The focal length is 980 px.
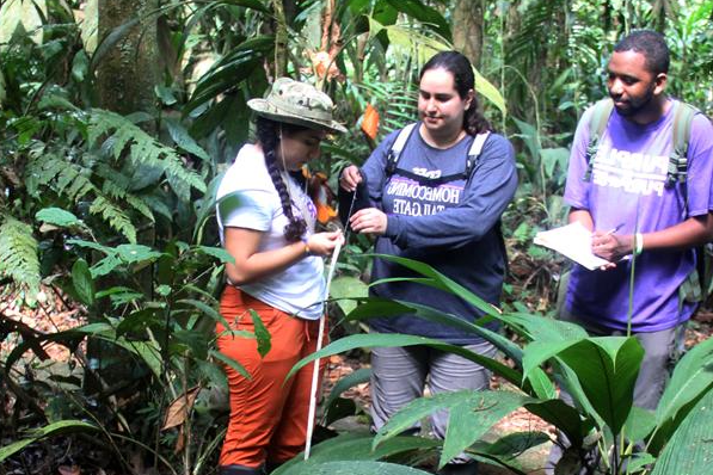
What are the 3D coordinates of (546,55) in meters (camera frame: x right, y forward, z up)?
(1.46, 7.53, 1.40)

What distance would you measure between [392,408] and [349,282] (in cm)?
87

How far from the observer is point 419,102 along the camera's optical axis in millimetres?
3313

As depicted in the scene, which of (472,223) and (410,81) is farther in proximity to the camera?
(410,81)

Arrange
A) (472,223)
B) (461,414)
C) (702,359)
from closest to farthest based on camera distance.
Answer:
(461,414), (702,359), (472,223)

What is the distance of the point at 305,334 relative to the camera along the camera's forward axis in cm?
332

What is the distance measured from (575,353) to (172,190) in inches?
85.3

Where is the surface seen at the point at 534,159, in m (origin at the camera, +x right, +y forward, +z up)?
(1.27, 7.02, 0.56)

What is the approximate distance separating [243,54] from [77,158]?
83 cm

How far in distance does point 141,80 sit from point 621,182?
1845 mm

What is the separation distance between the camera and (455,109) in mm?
3271

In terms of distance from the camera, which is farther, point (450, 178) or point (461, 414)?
point (450, 178)

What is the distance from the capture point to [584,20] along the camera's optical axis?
772cm

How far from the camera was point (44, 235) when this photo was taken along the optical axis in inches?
138

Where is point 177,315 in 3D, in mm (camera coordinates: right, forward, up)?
(-652, 3555, -285)

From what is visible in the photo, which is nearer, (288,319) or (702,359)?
(702,359)

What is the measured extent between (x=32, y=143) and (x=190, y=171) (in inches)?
19.0

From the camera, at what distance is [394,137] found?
3501mm

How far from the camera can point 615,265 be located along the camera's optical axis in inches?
132

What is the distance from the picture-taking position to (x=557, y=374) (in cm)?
278

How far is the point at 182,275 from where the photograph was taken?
9.29 ft

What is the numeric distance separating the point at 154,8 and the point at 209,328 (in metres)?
1.23

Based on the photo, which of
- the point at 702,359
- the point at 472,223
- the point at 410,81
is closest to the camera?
the point at 702,359
